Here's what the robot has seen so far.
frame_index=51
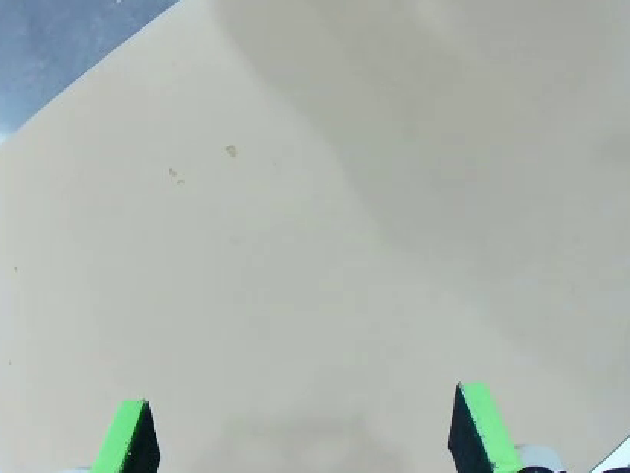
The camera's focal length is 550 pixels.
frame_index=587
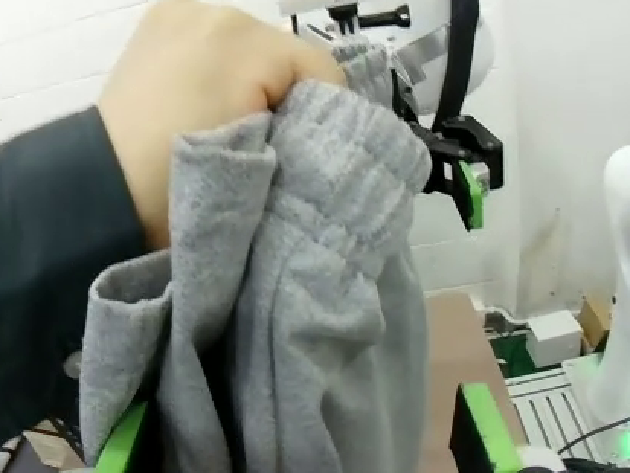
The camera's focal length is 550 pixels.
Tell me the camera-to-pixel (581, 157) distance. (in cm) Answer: I'd estimate 170.4 centimeters.
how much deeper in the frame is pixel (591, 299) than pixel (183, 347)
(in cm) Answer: Roughly 151.5 centimeters.
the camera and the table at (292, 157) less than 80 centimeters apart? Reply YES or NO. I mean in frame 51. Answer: YES
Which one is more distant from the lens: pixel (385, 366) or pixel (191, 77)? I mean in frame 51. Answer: The farther one is pixel (191, 77).
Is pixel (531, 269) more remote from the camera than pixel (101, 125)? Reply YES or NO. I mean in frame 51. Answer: NO
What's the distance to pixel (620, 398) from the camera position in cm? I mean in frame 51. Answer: Somewhere near 37.7 centimeters.
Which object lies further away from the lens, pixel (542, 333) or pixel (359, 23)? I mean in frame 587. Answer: Pixel (542, 333) is farther.
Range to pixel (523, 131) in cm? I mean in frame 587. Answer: It's roughly 167.2 centimeters from the lens.
